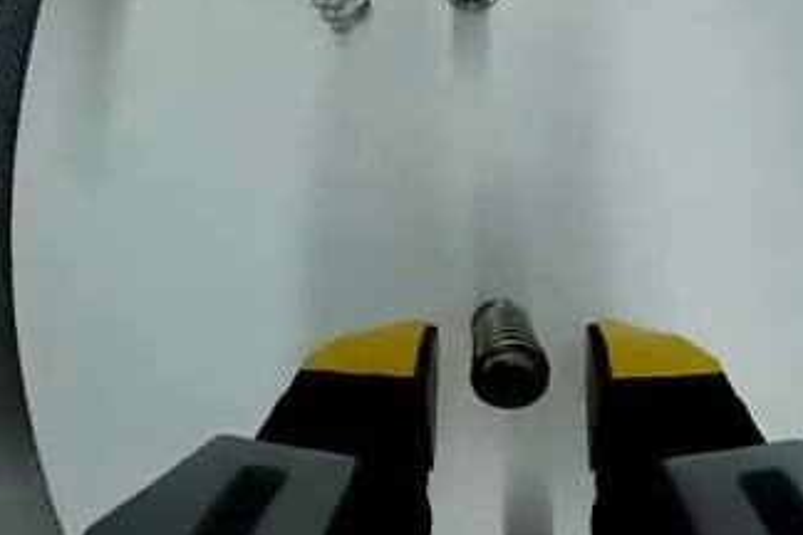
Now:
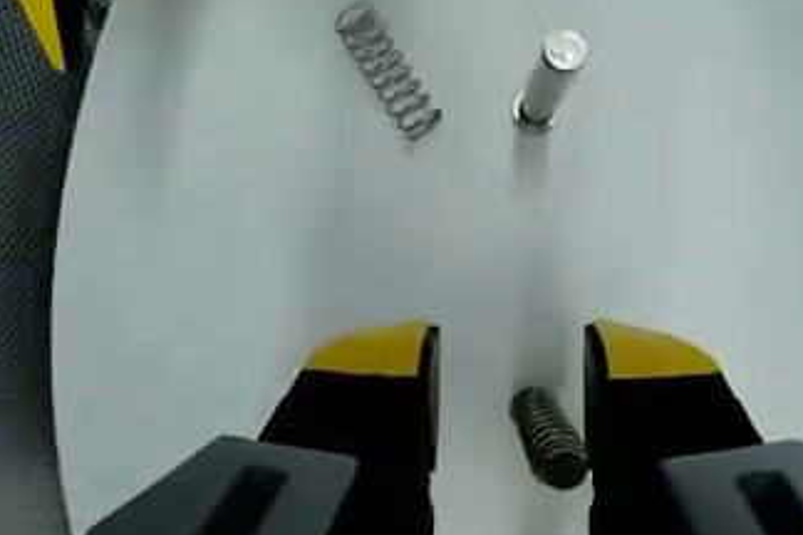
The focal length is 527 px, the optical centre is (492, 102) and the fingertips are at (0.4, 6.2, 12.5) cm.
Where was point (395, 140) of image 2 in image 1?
[325, 38]
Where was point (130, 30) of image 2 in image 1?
out of view
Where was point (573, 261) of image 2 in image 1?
[531, 167]
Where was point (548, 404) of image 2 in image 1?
[513, 317]
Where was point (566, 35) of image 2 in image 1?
out of view
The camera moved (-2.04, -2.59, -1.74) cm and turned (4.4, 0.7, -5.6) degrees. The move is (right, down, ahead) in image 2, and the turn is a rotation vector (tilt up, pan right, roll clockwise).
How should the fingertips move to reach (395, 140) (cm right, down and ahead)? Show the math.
In image 1: (325, 38)
Lens distortion: small
With the camera's turn undone = (325, 38) rotated by (-4.4, -0.7, 5.6) degrees = (324, 62)
Disparity in y = 62 − 140 = -78 px
Pixels from centre = 62 − 102 = -40 px
Depth = (focal length × move down − pixels from centre × move ahead) / disparity = (527 × (-2.59) − (-40) × (-1.74)) / (-78) = (-1364.93 − 69.6) / (-78) = -1434.53 / (-78) = 18.4 cm
Right of the camera = (x − centre x) × depth / focal length = (395 − 492) × 18.4 / 527 = -3.4 cm
Down from the camera = (y − centre y) × depth / focal length = (140 − 102) × 18.4 / 527 = 1.3 cm
Offset = (right, down, depth) − fingertips = (-3.4, 1.3, 18.4) − (0.4, 6.2, 12.5) = (-3.8, -4.9, 5.9) cm
Between the fingers? no
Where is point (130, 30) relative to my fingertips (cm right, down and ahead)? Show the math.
In image 1: out of view, so can't triangulate
Depth ≈ 19.1 cm
Right of the camera ≈ -16.0 cm
Down from the camera ≈ -3.1 cm
Offset = (right, down, depth) − fingertips = (-16.0, -3.1, 19.1) − (0.4, 6.2, 12.5) = (-16.4, -9.3, 6.6) cm
Between the fingers? no
